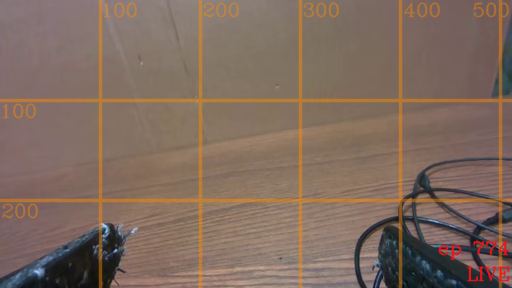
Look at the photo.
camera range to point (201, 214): 40.8 cm.
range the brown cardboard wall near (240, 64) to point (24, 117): 57.0 cm.
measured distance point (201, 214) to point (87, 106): 45.0 cm.
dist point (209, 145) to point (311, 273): 43.0 cm.
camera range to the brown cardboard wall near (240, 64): 57.9 cm.
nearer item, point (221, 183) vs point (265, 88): Point (221, 183).
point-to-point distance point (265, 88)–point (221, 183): 24.9 cm.
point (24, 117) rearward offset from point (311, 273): 37.5 cm.
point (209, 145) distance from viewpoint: 65.1 cm.
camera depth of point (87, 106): 63.7 cm.
